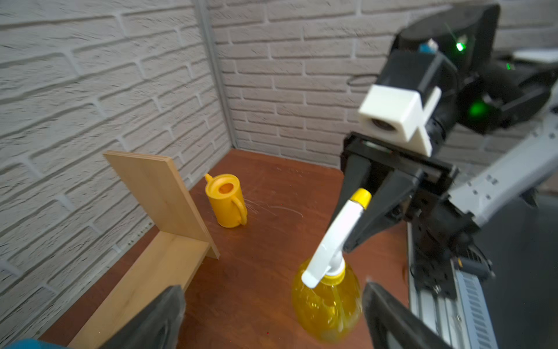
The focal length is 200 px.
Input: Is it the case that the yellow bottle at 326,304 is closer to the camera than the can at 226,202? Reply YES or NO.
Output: YES
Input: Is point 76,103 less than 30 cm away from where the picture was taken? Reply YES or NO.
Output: NO
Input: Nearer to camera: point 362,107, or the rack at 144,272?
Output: Point 362,107, it seems.
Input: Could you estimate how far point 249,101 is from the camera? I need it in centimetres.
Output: Around 79 cm.
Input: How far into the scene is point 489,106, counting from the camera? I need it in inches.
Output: About 8 in.
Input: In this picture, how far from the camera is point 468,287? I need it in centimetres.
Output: The camera is 40 cm from point 468,287.
